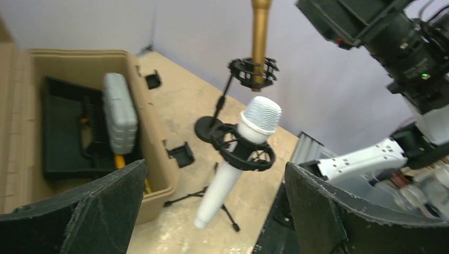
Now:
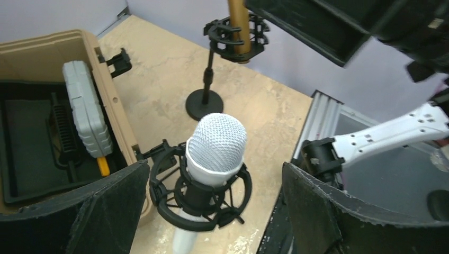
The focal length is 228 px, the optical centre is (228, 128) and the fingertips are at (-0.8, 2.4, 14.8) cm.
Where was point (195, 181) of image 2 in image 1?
[243, 139]
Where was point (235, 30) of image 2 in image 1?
[256, 64]
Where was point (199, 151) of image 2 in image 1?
[255, 114]
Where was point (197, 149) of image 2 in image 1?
[253, 113]
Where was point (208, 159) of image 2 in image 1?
[260, 119]
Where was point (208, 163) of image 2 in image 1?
[259, 122]
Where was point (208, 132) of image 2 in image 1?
[263, 103]
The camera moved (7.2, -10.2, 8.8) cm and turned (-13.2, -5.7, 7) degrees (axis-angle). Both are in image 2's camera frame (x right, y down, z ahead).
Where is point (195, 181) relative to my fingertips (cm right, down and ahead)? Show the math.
In image 1: (243, 139)
Lens distortion: small
With the camera's turn undone = (243, 139) rotated by (13.2, 5.7, -7) degrees = (264, 82)
Disparity in y = 82 - 181 = -99 px
Pixels from centre = 82 - 128 = -46 px
Depth = (focal length * move down - pixels from centre * move ahead) / disparity = (228 * (-10.2) - (-46) * 8.8) / (-99) = (-2325.6 - (-404.8)) / (-99) = -1920.8 / (-99) = 19.4 cm
Right of the camera = (x - centre x) * depth / focal length = (195 - 228) * 19.4 / 228 = -2.8 cm
Down from the camera = (y - centre y) * depth / focal length = (181 - 128) * 19.4 / 228 = 4.5 cm
From the fingertips = (right, down, depth) - fingertips = (-2.8, 4.5, 19.4) - (-0.8, 2.4, 14.8) = (-2.0, 2.1, 4.6) cm
Would the fingertips close on that exact spot? no
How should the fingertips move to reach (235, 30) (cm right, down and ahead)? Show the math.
In image 1: (256, 64)
Lens distortion: small
With the camera's turn undone = (256, 64) rotated by (13.2, 5.7, -7) degrees = (271, -4)
Disparity in x = 271 - 235 = 36 px
Pixels from centre = 271 - 228 = 43 px
Depth = (focal length * move right - pixels from centre * move ahead) / disparity = (228 * 7.2 - 43 * 8.8) / 36 = (1641.6 - 378.4) / 36 = 1263.2 / 36 = 35.1 cm
Right of the camera: about 1.2 cm
Down from the camera: about -15.2 cm
From the fingertips = (right, down, depth) - fingertips = (1.2, -15.2, 35.1) - (-0.8, 2.4, 14.8) = (2.0, -17.6, 20.3) cm
Would the fingertips close on that exact spot? no
